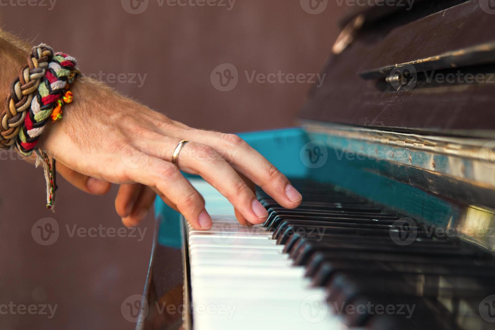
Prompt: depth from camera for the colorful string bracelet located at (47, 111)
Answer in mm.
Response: That's 490 mm.

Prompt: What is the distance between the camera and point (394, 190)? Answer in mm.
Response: Approximately 479 mm.

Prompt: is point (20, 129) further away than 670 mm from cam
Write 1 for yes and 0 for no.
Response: 0

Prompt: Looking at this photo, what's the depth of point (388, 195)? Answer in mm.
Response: Its depth is about 488 mm.

